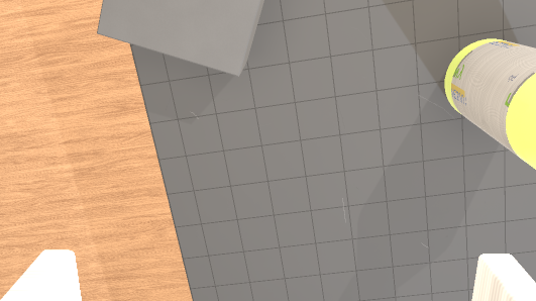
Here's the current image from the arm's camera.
fingertip-to-bottle distance:
7.4 inches.
distance, fingertips to the spot at pixel (x=444, y=247):
12.9 inches.
the spot at pixel (x=259, y=270) side relative to gripper (left/right):
Left.
gripper advance to level with the spot at pixel (x=259, y=270):
10.1 inches.
fingertip-to-spot at pixel (x=321, y=111) lateral offset:
Right 1.5 inches.
